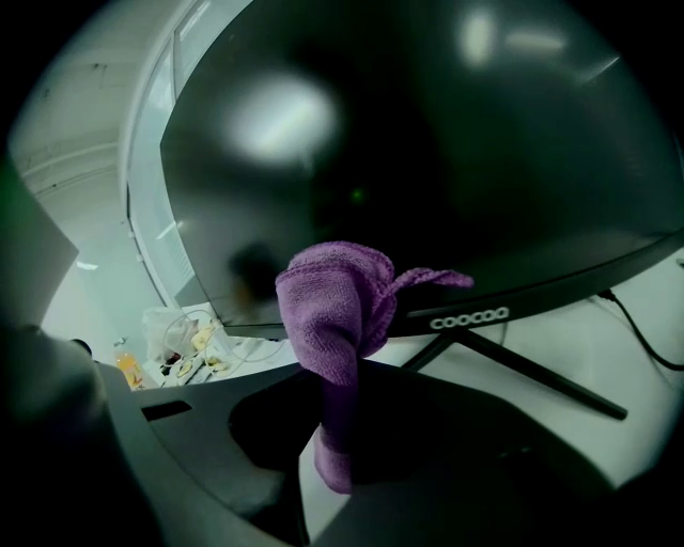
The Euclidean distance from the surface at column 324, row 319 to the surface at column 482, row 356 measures 0.19m.
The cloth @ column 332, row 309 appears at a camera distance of 0.08m.
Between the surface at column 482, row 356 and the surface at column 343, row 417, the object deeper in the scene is the surface at column 482, row 356.
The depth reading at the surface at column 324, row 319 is 0.08m.
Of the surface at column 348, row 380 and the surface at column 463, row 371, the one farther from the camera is the surface at column 463, row 371.
